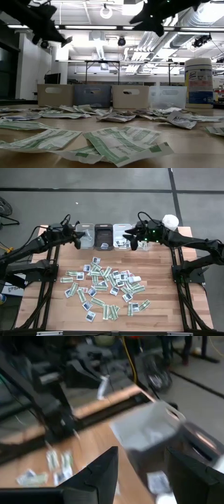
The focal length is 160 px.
What's the lateral misalignment of the packet seen at (x=156, y=481) relative to the jaws (cm)? No need to be exact. Positive means left. -> -6
How far ahead of the fingertips is the packet seen at (x=156, y=481), measured along the gripper's pointing direction (cm)? No need to be exact. -> 23
From the gripper's perspective, how far above or below its aim is the packet seen at (x=156, y=481) (cm)? No need to be exact. Use signs: + is down. -> +21
